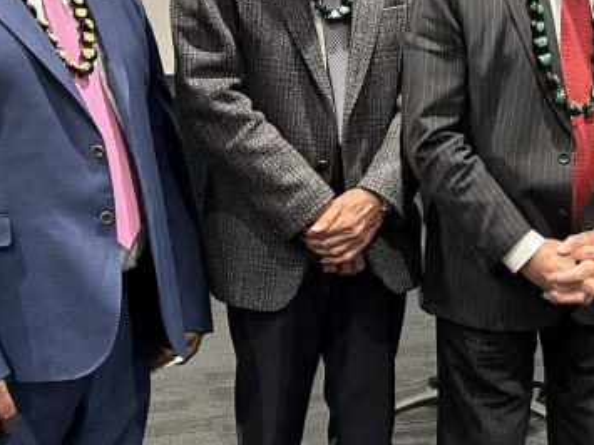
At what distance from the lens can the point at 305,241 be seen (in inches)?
79.6

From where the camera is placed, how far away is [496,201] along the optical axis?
1.87 metres

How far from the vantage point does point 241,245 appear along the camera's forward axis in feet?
6.82

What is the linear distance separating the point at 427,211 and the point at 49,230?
0.69 metres

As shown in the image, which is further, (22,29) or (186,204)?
(186,204)

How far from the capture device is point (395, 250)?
6.86ft

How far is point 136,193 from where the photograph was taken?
1.94m

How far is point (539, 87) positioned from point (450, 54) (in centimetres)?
17

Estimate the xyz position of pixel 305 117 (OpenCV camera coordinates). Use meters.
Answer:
(0.02, -0.20, 2.03)

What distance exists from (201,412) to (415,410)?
729 millimetres

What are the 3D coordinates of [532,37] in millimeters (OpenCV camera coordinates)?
(422, -332, 1872)

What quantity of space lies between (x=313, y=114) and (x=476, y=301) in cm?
47

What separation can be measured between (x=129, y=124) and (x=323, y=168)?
37cm

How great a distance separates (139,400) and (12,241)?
434 mm

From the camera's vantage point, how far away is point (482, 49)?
6.15 ft

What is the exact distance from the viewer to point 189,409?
3843mm

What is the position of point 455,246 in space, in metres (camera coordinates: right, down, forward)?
(0.30, 0.05, 2.00)

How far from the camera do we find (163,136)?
2058mm

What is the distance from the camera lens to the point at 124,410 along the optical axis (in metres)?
2.02
